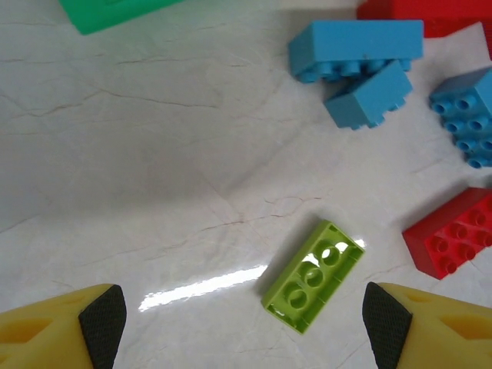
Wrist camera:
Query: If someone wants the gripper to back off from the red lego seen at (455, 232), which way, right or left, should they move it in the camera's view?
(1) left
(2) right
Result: 1
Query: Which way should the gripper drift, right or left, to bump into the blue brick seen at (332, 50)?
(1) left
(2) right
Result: 2
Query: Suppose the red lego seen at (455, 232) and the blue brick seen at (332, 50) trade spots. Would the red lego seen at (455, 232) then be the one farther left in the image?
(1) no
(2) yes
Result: 2
